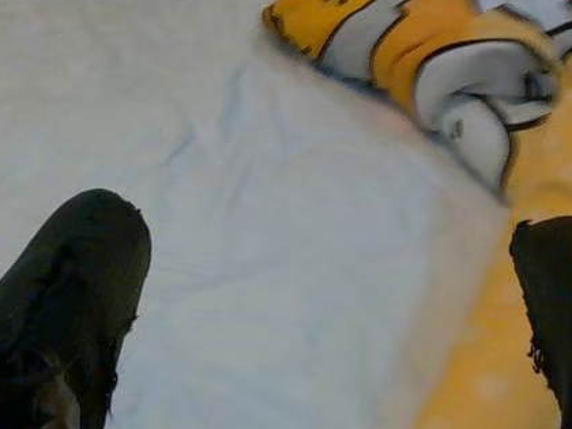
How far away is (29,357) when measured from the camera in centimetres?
6.2

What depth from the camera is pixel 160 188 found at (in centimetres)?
37.2

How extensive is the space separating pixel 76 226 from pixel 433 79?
32.5cm

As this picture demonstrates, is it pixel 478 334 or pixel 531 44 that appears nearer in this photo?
pixel 478 334

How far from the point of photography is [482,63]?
1.141 feet

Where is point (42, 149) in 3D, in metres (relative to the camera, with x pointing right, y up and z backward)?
(-0.185, 0.050, -0.419)

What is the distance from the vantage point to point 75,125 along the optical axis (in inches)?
17.33

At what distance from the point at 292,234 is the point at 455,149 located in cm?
12.8

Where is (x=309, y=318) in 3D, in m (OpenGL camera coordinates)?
(0.012, -0.053, -0.286)

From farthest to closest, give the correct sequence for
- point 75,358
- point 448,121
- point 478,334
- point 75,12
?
point 75,12
point 448,121
point 478,334
point 75,358

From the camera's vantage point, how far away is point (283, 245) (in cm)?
32.4

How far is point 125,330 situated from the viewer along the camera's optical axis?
0.307 ft

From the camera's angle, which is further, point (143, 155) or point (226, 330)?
point (143, 155)

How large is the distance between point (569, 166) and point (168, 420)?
222mm

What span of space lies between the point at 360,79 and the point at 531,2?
138mm

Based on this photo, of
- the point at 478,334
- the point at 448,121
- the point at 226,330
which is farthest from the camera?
the point at 448,121

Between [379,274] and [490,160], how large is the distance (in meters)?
0.106

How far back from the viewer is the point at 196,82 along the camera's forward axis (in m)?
0.475

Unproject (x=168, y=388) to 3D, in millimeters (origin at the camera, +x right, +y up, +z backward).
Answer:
(-56, -82, -267)

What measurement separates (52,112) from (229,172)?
7.22 inches

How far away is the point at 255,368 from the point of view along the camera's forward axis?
26.9 centimetres

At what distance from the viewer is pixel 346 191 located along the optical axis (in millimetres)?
354

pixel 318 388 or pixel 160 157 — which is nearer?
pixel 318 388
